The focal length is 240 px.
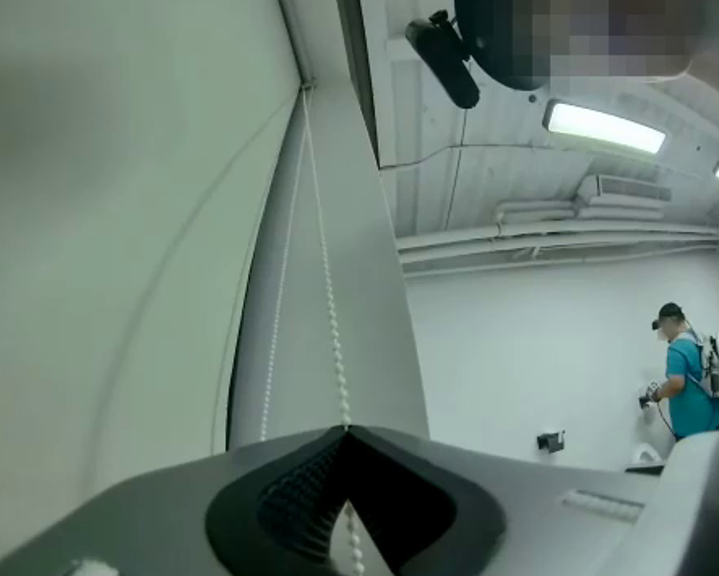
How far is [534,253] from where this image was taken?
80.52 inches

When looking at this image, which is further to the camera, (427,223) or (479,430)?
(427,223)

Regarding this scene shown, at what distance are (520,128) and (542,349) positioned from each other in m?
1.692

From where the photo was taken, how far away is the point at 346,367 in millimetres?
269

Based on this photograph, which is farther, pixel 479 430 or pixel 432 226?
pixel 432 226

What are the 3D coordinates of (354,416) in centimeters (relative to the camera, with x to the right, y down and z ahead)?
(-0.4, 13.6, 23.9)

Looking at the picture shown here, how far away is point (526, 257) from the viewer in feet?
6.959

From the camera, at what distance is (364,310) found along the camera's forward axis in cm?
30.5

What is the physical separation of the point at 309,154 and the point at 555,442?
2.262 meters

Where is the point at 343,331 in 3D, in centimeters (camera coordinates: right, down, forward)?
(-2.0, 5.3, 29.4)

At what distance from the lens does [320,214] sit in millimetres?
419

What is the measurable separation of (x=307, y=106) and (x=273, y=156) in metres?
0.440

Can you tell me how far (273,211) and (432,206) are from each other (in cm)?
182.0

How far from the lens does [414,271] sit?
214.3cm

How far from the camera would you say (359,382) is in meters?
0.258

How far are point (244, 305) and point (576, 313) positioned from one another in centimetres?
265.0

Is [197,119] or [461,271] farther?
[461,271]

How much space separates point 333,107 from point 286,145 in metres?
0.266

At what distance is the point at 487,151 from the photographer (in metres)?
1.554

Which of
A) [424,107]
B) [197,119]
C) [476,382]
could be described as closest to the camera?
[197,119]

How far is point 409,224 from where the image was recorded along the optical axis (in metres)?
2.173

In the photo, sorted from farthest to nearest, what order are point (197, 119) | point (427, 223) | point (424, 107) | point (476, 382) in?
point (427, 223)
point (476, 382)
point (424, 107)
point (197, 119)

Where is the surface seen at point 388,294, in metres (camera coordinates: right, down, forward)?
(0.037, 0.008, 0.313)
